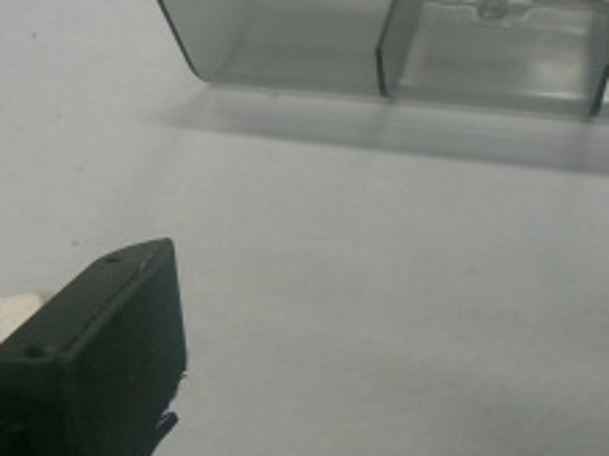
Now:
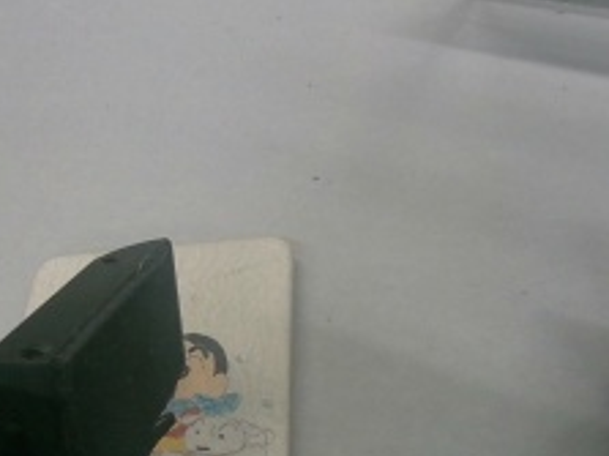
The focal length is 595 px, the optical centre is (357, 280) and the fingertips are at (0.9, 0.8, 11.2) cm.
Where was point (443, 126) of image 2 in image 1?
[177, 193]
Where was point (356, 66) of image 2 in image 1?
[116, 150]
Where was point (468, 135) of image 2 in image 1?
[195, 197]
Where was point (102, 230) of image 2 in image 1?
out of view
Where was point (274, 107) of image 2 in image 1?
[48, 189]
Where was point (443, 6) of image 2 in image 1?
[189, 97]
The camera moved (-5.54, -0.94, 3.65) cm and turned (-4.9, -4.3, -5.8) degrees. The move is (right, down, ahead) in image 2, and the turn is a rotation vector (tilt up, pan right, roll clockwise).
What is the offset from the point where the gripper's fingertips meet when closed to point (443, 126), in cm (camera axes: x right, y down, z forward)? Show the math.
Match in image 1: (177, 193)
Lens distortion: small
With the camera's turn undone = (177, 193) rotated by (4.9, 4.3, 5.8) degrees = (234, 127)
Shift in x = 234 − 443 = -209 px
Pixels from centre = 234 − 357 = -123 px
Depth = (focal length × move right − pixels from centre × move ahead) ÷ shift = (595 × (-5.54) − (-123) × 3.65) ÷ (-209) = (-3296.3 − (-448.95)) ÷ (-209) = -2847.35 ÷ (-209) = 13.6 cm
Right of the camera = (x − centre x) × depth ÷ focal length = (443 − 357) × 13.6 ÷ 595 = 2.0 cm
Down from the camera = (y − centre y) × depth ÷ focal length = (126 − 280) × 13.6 ÷ 595 = -3.5 cm
From the fingertips = (right, down, depth) − fingertips = (2.0, -3.5, 13.6) − (0.9, 0.8, 11.2) = (1.1, -4.3, 2.4) cm
Between the fingers? no
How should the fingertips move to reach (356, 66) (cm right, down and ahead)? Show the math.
Match in image 1: (116, 150)
Lens distortion: small
With the camera's turn undone = (116, 150) rotated by (4.9, 4.3, 5.8) degrees = (178, 78)
Shift in x = 178 − 356 = -178 px
Pixels from centre = 178 − 357 = -179 px
Depth = (focal length × move right − pixels from centre × move ahead) ÷ shift = (595 × (-5.54) − (-179) × 3.65) ÷ (-178) = (-3296.3 − (-653.35)) ÷ (-178) = -2642.95 ÷ (-178) = 14.8 cm
Right of the camera = (x − centre x) × depth ÷ focal length = (356 − 357) × 14.8 ÷ 595 = 0.0 cm
Down from the camera = (y − centre y) × depth ÷ focal length = (66 − 280) × 14.8 ÷ 595 = -5.3 cm
From the fingertips = (right, down, depth) − fingertips = (0.0, -5.3, 14.8) − (0.9, 0.8, 11.2) = (-0.9, -6.1, 3.6) cm
Between the fingers? no
